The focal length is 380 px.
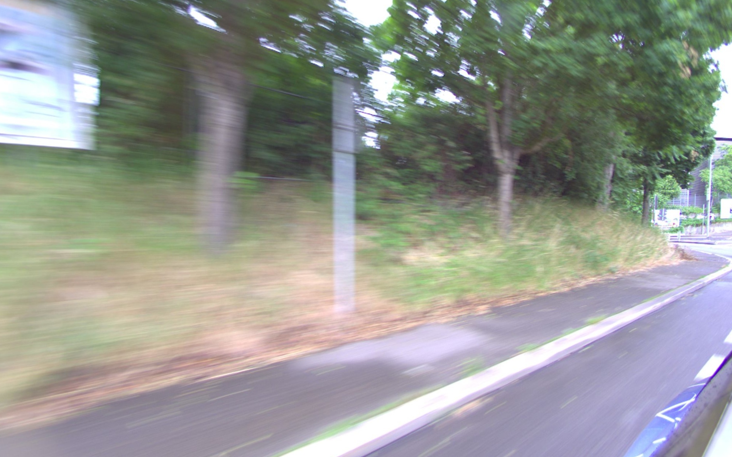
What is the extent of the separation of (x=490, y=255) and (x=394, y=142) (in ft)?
11.8

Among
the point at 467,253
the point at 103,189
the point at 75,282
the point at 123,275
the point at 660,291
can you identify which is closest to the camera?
the point at 75,282

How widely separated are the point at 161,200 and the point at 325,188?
3175mm

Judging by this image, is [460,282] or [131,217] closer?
[131,217]

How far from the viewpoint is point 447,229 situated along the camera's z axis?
968cm

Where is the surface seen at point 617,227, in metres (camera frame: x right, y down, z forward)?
(10.17, -0.04, 15.59)

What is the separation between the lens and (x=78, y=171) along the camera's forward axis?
17.0ft

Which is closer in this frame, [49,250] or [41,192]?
[49,250]

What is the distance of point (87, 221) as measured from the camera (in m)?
4.67

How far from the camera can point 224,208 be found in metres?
6.10

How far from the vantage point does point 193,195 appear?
582cm

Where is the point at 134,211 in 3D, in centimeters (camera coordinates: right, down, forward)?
(-332, -24, 547)

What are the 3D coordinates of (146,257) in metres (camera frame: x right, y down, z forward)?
(-2.53, 0.32, 4.38)

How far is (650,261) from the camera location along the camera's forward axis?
1337 cm

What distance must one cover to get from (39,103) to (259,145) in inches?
142

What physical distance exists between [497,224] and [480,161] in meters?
3.42

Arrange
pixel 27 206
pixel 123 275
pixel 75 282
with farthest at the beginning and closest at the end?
pixel 27 206, pixel 123 275, pixel 75 282

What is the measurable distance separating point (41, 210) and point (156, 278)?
1.66 metres

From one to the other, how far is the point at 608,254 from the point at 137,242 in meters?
13.2

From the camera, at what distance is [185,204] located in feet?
19.1

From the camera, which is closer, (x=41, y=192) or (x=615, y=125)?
(x=41, y=192)

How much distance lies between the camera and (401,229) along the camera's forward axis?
25.4ft

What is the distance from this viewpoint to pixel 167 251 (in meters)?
4.61
